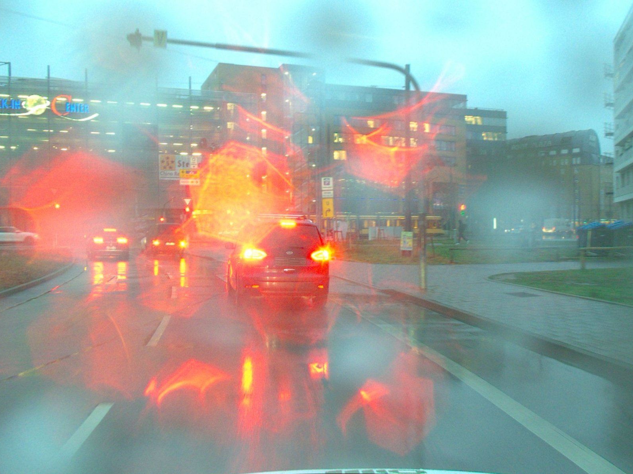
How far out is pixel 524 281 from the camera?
16.4m

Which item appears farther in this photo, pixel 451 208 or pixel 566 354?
pixel 451 208

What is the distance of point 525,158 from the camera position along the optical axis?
33131 millimetres

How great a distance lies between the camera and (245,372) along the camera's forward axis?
11.6m

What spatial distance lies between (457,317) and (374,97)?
65.5ft

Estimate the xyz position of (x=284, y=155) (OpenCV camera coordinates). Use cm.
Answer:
(-153, -370, 3064)

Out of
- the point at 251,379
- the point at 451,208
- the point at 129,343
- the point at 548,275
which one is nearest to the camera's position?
the point at 129,343

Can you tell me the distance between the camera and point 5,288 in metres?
15.3

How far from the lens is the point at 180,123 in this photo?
171ft

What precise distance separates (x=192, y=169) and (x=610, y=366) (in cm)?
4801

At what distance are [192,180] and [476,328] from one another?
146 feet

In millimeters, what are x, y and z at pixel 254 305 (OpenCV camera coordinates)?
(-1137, 1201, 11807)

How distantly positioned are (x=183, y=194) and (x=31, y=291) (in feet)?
125

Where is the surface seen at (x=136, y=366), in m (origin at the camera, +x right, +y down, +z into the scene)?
(-2.01, 1.38, 7.26)

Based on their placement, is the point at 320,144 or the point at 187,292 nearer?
the point at 320,144

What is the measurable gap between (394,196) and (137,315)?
2088 centimetres

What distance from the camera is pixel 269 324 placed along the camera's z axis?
11.9m

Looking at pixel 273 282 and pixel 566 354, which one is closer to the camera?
pixel 566 354

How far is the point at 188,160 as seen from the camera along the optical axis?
52.6m

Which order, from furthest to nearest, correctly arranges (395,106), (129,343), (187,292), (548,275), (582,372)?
(187,292), (395,106), (548,275), (129,343), (582,372)

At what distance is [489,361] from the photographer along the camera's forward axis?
7713 millimetres

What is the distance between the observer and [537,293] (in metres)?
13.8

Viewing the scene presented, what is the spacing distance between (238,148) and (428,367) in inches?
1862
